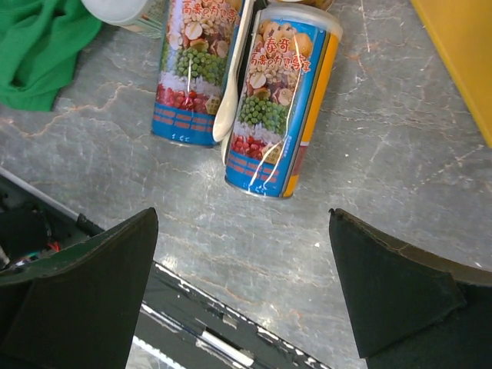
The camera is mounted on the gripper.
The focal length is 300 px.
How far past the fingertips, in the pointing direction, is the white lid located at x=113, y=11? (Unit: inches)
About 6.7 inches.

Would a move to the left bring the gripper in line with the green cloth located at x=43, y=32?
Yes.

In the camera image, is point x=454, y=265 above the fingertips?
No.

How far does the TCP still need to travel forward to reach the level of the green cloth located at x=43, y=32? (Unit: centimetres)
About 20.2 centimetres.

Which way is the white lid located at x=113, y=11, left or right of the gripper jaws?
Left.

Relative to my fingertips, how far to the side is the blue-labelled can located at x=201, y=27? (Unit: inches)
Left 1.2 inches.

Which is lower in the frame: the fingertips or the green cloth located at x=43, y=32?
The fingertips.

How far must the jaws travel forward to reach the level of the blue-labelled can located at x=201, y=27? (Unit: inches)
About 6.0 inches.

